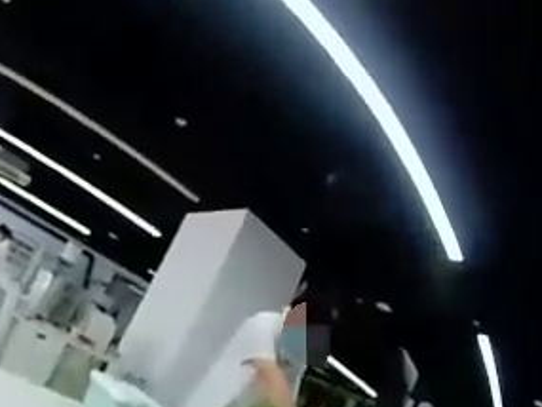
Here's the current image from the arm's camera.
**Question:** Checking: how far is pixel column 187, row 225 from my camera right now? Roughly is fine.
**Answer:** 4.6 meters

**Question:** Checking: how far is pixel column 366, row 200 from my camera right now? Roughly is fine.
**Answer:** 3.4 meters

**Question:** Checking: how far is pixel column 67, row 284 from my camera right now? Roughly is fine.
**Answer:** 3.4 meters

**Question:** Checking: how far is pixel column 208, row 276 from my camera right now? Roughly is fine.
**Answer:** 3.8 meters

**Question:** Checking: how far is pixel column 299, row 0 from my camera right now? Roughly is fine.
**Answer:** 1.6 meters

